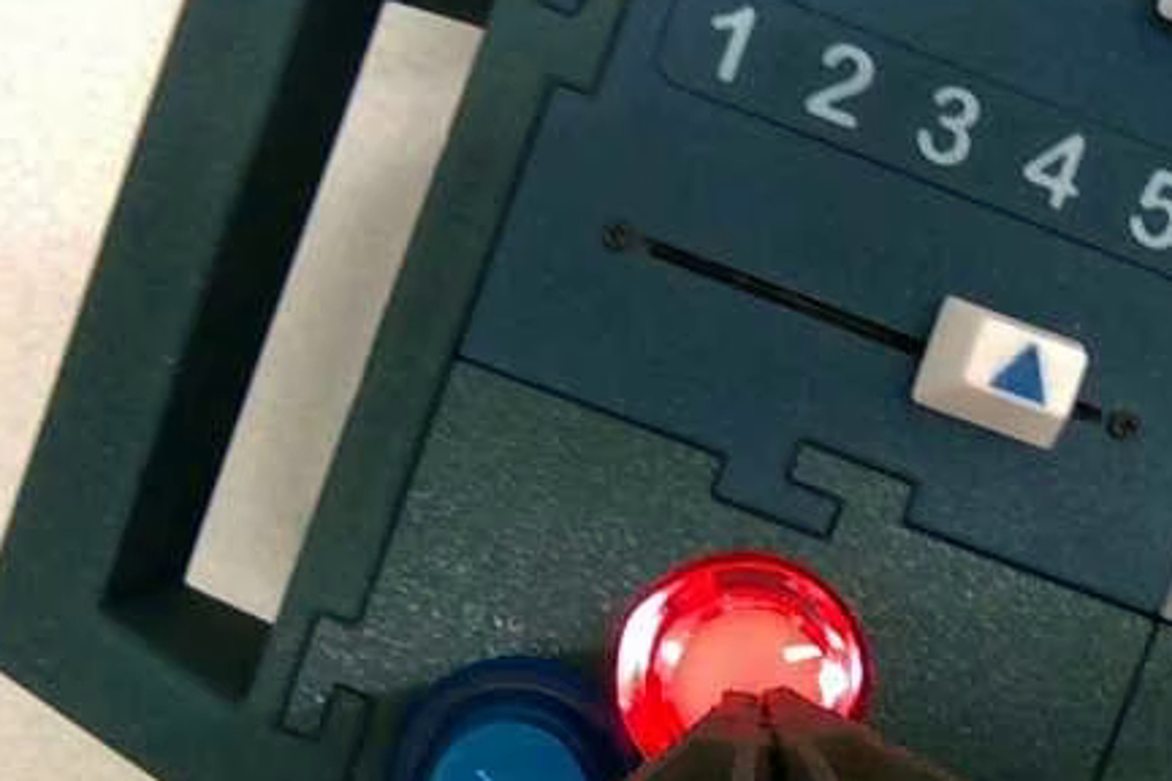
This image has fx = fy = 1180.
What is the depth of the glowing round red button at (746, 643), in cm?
15.1
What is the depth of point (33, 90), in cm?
23.0
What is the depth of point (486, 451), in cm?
15.1
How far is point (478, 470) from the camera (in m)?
0.15
